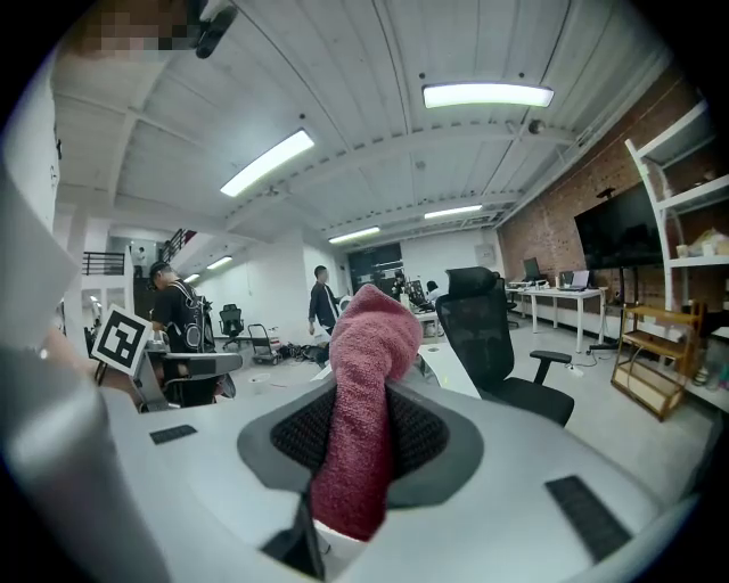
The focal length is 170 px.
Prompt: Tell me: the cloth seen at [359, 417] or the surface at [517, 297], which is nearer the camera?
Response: The cloth seen at [359, 417] is nearer.

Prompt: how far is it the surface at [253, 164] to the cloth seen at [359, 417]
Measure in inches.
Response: 80.4 in or so.

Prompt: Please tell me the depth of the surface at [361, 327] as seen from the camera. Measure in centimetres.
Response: The depth is 10.8 cm.

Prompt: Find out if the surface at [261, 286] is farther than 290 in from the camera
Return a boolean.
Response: false

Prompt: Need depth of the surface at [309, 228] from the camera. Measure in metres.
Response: It's roughly 3.829 m from the lens.

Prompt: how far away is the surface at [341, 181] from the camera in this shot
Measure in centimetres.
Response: Around 242.2 cm.

